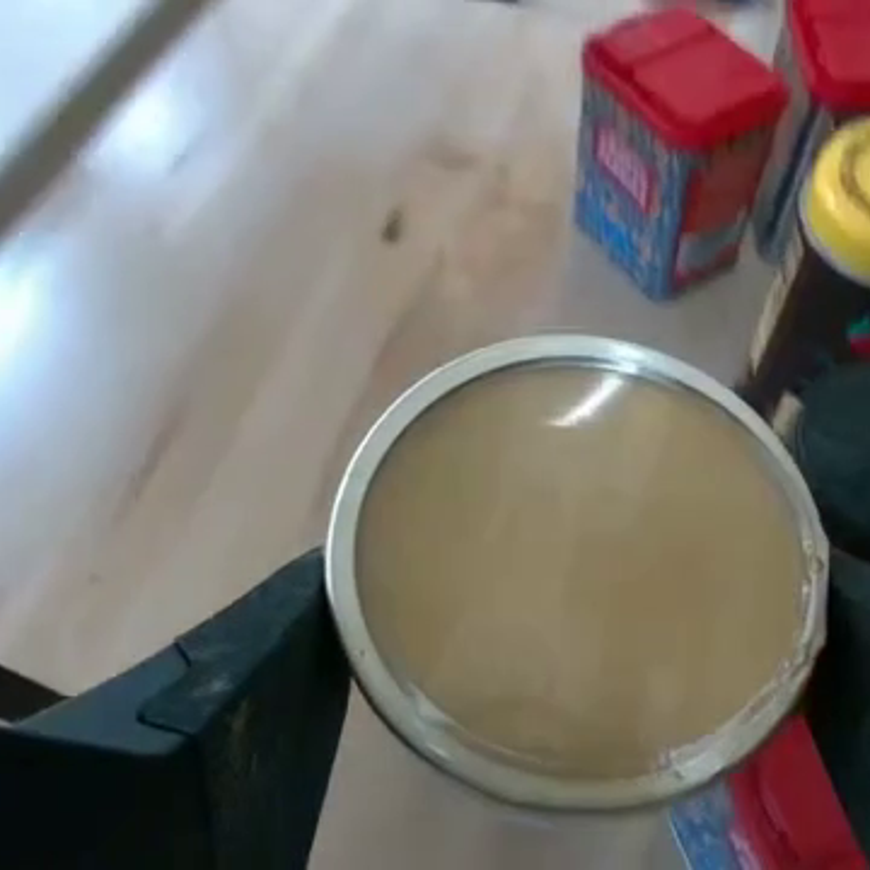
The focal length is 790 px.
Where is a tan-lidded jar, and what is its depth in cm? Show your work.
Position in the image: (573, 561)
Edge pixels: (326, 561), (826, 583)
Span in pixels = √((826 − 326)² + (583 − 561)²) = 500 px
Real span ≈ 5.7 cm
Depth = focal length × real span ÷ span in pixels = 790 × 5.7 ÷ 500 = 9.0 cm
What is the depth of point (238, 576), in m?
0.262
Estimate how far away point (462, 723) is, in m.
0.086
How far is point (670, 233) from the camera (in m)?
0.279
